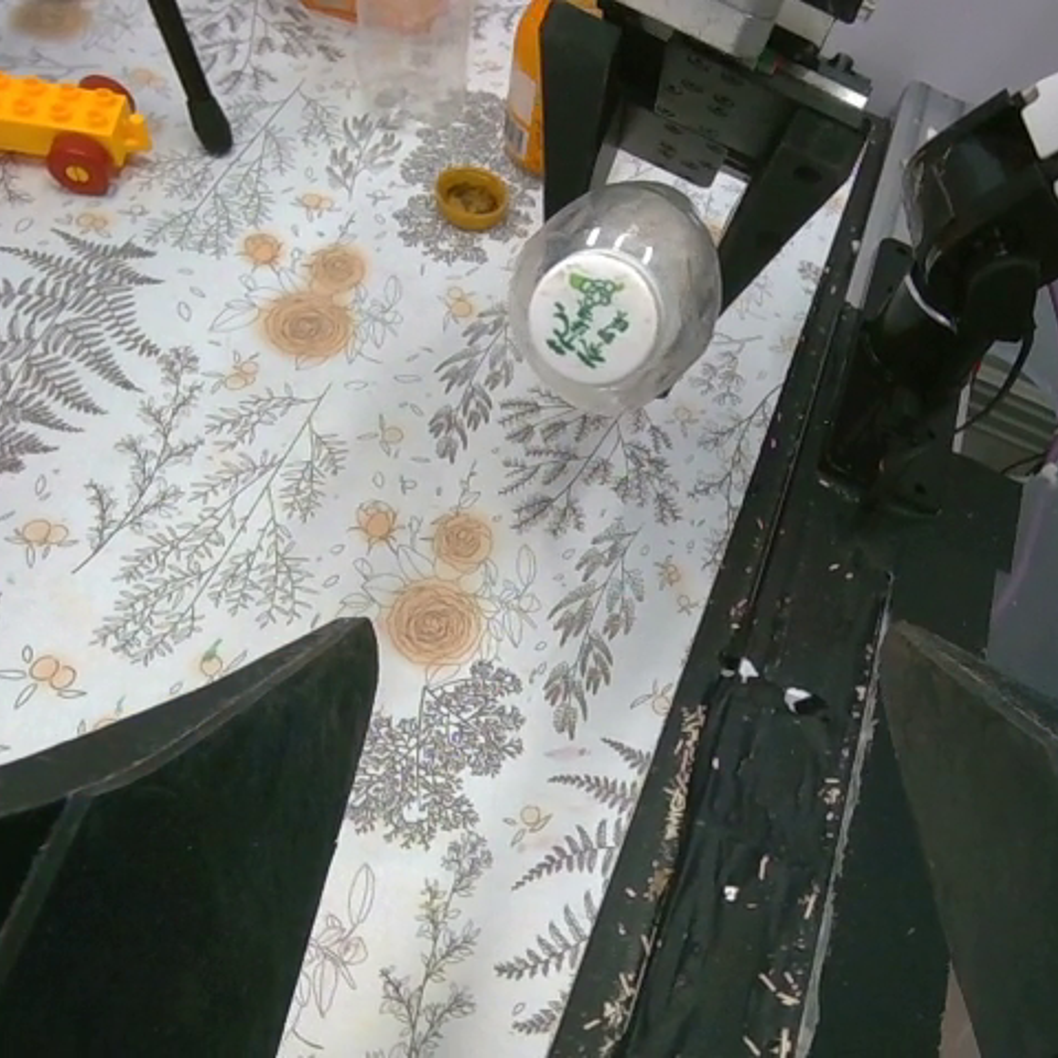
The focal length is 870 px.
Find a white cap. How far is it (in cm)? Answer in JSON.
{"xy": [594, 309], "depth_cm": 19.0}
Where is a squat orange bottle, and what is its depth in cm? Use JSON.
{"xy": [519, 120], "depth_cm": 49.4}
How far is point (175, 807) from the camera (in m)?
0.086
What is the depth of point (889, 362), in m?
0.487
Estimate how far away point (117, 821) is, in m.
0.076
